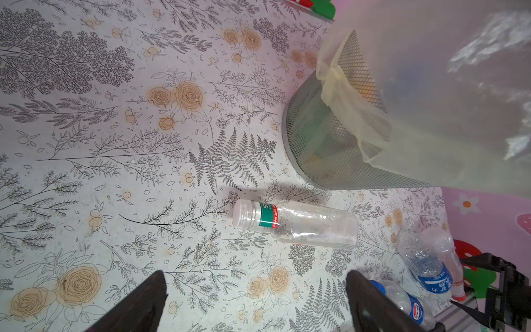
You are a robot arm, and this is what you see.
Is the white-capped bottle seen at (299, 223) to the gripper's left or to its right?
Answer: right
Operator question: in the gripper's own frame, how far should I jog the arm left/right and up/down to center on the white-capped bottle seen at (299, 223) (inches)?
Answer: 2.3 to the right, 3.6 down
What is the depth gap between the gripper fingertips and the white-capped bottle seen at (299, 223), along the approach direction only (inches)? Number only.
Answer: 5.6
